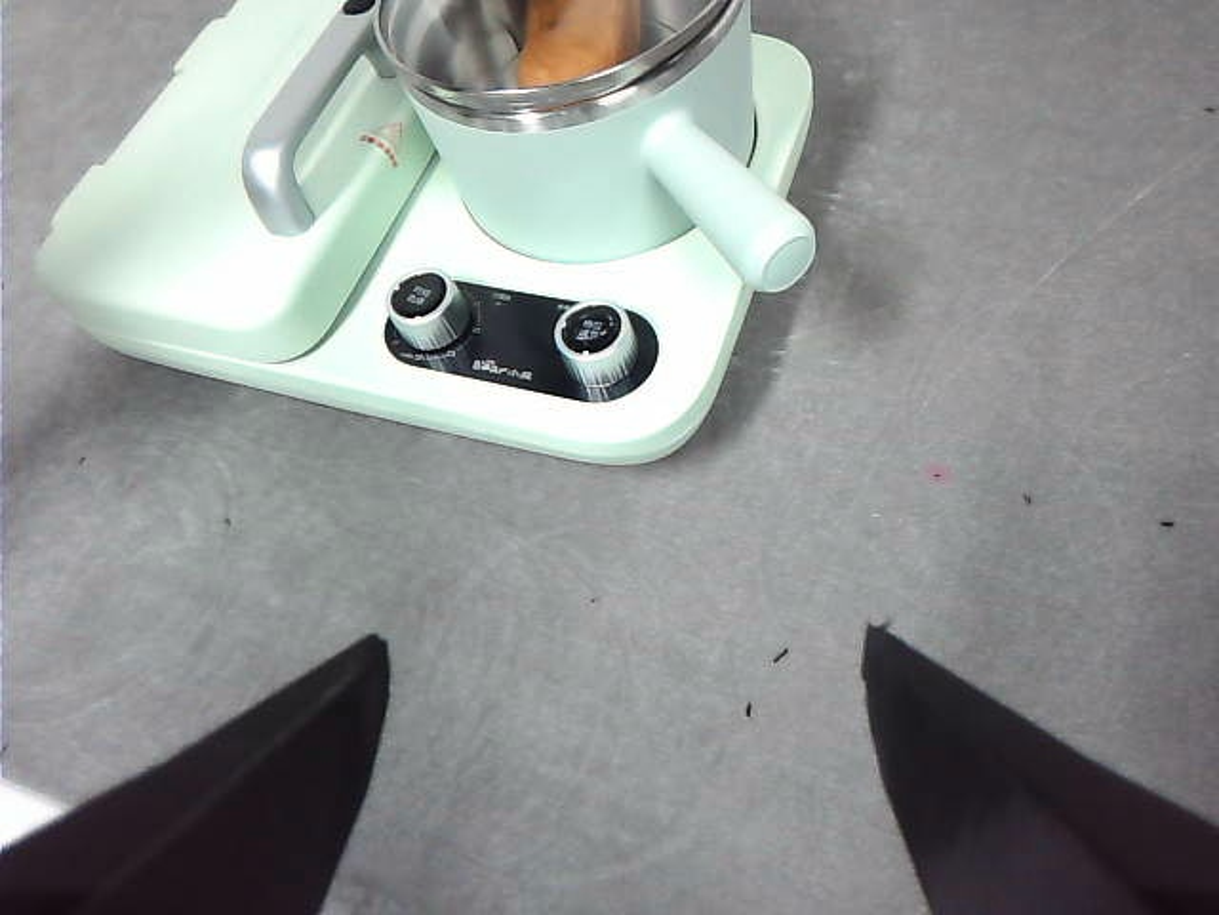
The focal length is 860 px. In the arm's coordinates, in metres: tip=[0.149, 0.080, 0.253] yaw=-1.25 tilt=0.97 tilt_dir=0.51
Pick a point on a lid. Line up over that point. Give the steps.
Lid: pixel (159, 252)
Spot straight below the gripper: (784, 875)
Offset right in the image ~ -0.266 m
Offset up in the image ~ 0.265 m
Image right, in the arm's axes = (cos(yaw), sin(yaw)) = (cos(-1.25), sin(-1.25)) = (0.315, -0.949)
Image up, in the arm's axes = (-sin(yaw), cos(yaw)) = (0.949, 0.315)
Move = offset right * image right + offset up * image up = -0.266 * (0.315, -0.949) + 0.265 * (0.949, 0.315) = (0.168, 0.336) m
Goal = tip + move = (0.149, 0.080) + (0.168, 0.336) = (0.317, 0.416) m
Distance to move = sqrt(0.168**2 + 0.336**2) = 0.376 m
Lined up already (within 0.02 m)? 0.376 >= 0.02, so no
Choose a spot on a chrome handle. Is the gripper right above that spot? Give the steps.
Chrome handle: pixel (269, 162)
Spot straight below the gripper: (784, 875)
Offset right in the image ~ -0.187 m
Offset up in the image ~ 0.272 m
Image right, in the arm's axes = (cos(yaw), sin(yaw)) = (cos(-1.25), sin(-1.25)) = (0.315, -0.949)
Image up, in the arm's axes = (-sin(yaw), cos(yaw)) = (0.949, 0.315)
Move = offset right * image right + offset up * image up = -0.187 * (0.315, -0.949) + 0.272 * (0.949, 0.315) = (0.199, 0.263) m
Goal = tip + move = (0.149, 0.080) + (0.199, 0.263) = (0.348, 0.343) m
Distance to move = sqrt(0.199**2 + 0.263**2) = 0.330 m
Lined up (within 0.02 m)? 0.330 >= 0.02, so no
